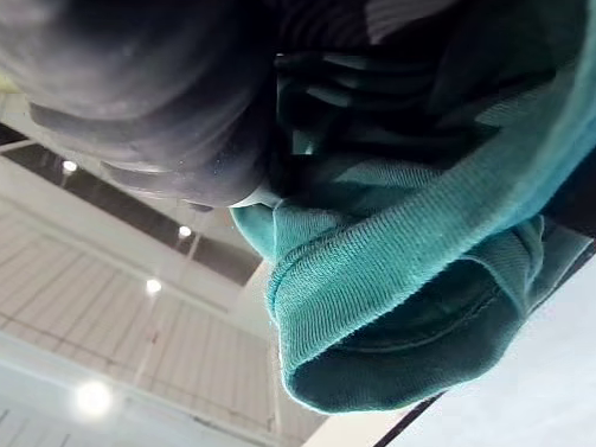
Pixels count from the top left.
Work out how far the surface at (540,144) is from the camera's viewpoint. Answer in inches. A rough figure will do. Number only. 3
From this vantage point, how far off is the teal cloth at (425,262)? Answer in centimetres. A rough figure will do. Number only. 7
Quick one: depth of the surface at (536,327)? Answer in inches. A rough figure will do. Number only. 15
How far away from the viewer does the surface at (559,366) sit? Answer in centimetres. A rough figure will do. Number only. 40
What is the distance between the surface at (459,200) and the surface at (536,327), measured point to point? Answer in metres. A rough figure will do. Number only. 0.39
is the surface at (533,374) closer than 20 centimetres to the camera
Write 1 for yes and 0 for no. 0
